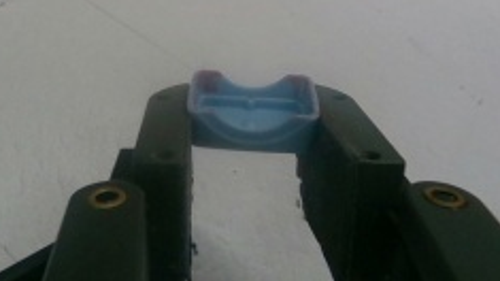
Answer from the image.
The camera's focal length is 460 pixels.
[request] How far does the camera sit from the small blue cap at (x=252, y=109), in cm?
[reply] 8.2 cm.
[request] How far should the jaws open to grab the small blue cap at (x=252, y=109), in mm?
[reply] 11 mm.
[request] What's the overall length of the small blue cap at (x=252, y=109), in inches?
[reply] 0.9 in.
